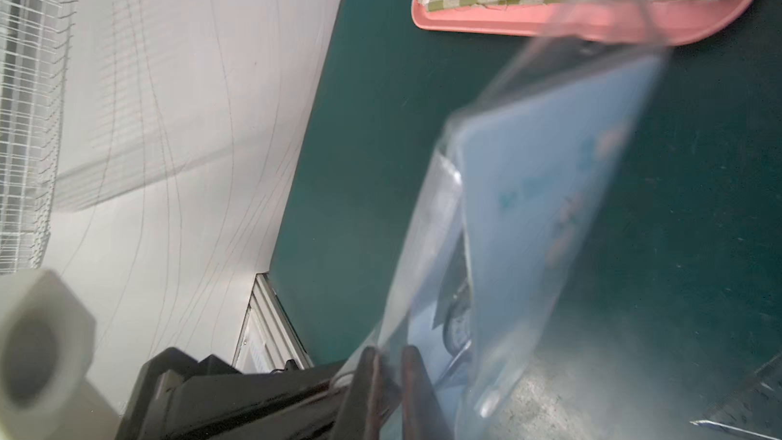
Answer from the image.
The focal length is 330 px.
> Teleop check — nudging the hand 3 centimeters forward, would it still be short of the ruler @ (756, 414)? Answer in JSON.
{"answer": true}
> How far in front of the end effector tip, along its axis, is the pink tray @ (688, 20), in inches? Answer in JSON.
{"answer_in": 7.0}
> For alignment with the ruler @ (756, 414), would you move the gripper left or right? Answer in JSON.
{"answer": "right"}
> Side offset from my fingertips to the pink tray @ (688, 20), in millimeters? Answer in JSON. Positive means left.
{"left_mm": -200}
